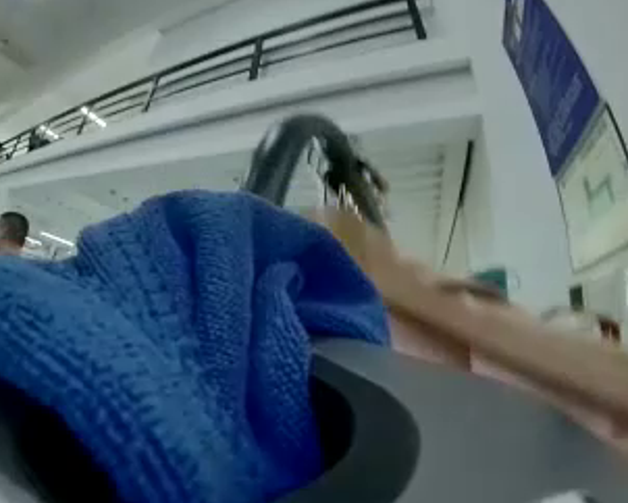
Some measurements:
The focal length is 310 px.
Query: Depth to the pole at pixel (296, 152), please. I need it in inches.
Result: 5.7 in
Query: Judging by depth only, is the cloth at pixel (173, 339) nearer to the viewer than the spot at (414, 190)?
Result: Yes
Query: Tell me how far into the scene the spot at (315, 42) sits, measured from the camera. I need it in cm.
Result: 210.5 cm
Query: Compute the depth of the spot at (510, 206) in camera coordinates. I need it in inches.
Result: 45.3 in
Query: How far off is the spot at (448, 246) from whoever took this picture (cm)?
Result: 351.2 cm
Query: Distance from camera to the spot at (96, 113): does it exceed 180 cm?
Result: Yes
